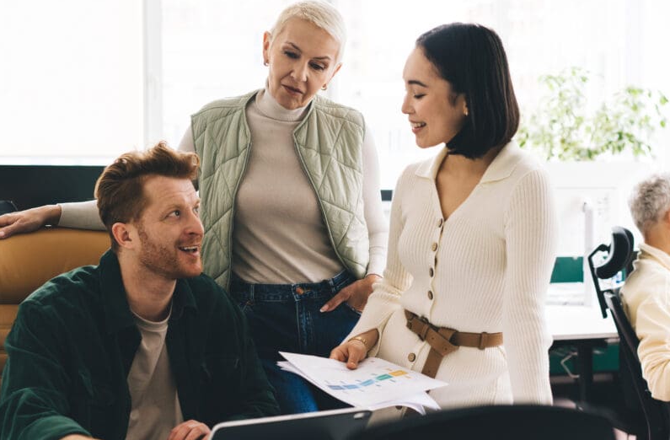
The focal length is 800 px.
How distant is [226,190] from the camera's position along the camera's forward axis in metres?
1.89

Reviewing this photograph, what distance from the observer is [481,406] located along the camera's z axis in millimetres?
612

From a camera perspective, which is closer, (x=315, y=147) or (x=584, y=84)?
(x=315, y=147)

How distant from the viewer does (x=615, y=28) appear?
17.8 ft

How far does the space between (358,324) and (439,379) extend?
0.89ft

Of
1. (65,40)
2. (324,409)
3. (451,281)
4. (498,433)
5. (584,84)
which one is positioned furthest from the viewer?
(584,84)

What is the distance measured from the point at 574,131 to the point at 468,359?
356cm

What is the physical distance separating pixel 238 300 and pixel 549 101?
3398 mm

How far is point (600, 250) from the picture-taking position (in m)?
2.93

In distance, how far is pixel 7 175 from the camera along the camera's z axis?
3018 millimetres

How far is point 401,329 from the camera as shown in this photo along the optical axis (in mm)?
1648

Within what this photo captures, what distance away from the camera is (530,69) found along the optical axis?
5.17 meters

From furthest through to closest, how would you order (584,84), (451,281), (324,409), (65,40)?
(584,84)
(65,40)
(324,409)
(451,281)

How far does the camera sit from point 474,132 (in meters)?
1.53

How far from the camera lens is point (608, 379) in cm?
460

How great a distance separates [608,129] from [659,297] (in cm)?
264

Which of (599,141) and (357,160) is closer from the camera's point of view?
(357,160)

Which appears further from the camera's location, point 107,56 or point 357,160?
point 107,56

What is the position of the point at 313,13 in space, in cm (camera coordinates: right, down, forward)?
(-5, -47, 182)

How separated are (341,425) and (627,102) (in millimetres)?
4293

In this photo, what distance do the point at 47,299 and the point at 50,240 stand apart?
0.32m

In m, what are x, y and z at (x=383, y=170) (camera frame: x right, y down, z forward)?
(0.30, -0.31, 5.06)

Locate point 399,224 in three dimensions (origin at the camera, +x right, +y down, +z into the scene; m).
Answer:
(0.14, 0.01, 1.75)
